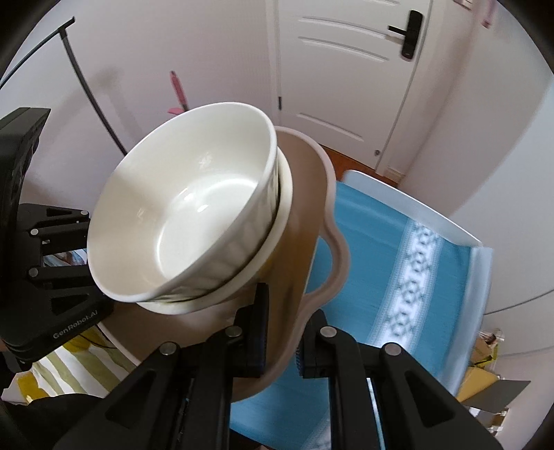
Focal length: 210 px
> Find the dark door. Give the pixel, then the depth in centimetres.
Not visible
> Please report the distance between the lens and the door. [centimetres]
80.4
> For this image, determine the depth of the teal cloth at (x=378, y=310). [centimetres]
23.1
